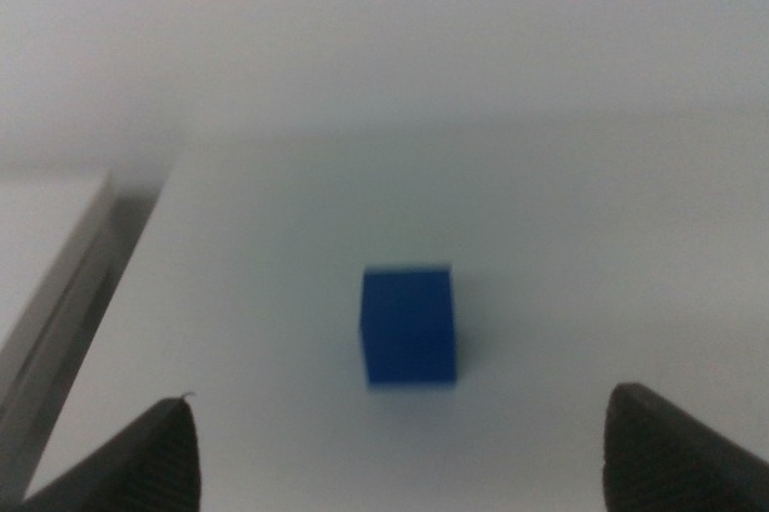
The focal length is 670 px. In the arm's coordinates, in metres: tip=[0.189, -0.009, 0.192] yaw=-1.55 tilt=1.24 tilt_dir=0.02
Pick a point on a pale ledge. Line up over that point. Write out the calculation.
Pale ledge: at (9, 282)
Going straight down, the gripper lands: below the picture
Error right in the picture ~ -0.268 m
Error up in the picture ~ 0.294 m
Picture right, in the arm's axes = (cos(yaw), sin(yaw)) = (cos(-1.55), sin(-1.55)) = (0.021, -1.000)
Picture up, in the arm's axes = (-sin(yaw), cos(yaw)) = (1.000, 0.021)
Move = error right * picture right + error up * picture up = -0.268 * (0.021, -1.000) + 0.294 * (1.000, 0.021) = (0.288, 0.274) m
Target = tip + move = (0.189, -0.009) + (0.288, 0.274) = (0.477, 0.265) m
Distance to move = sqrt(0.288**2 + 0.274**2) = 0.398 m
Lined up before moving (within 0.02 m)? 0.398 >= 0.02, so no
